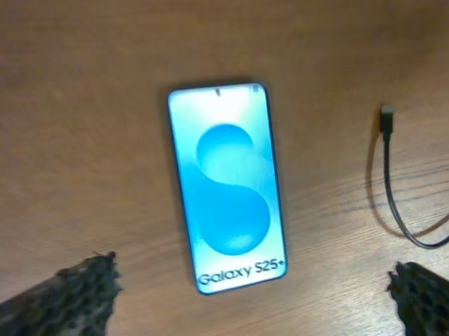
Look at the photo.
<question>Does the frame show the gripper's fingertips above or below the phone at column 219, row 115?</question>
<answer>Below.</answer>
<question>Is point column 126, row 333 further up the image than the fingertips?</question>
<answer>No.</answer>
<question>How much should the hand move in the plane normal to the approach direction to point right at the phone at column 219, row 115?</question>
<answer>3.0 centimetres to the left, 0.9 centimetres up.</answer>
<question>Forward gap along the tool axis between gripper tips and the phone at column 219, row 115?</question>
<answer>14.9 centimetres.</answer>
